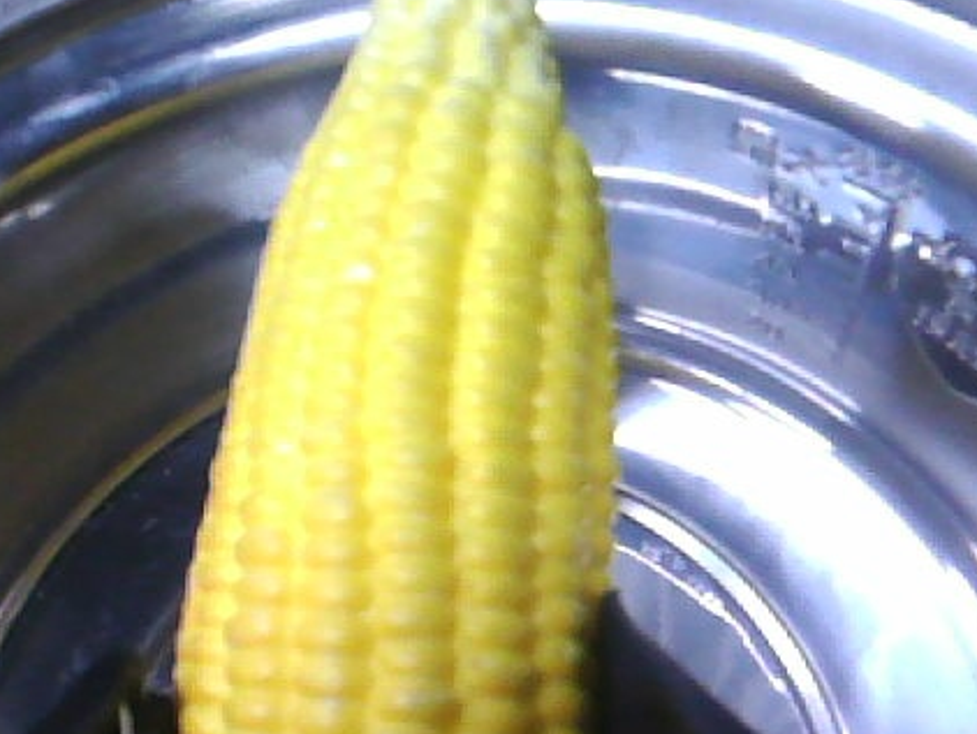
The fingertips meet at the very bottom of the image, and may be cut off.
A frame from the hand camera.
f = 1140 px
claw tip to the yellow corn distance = 1.1 in
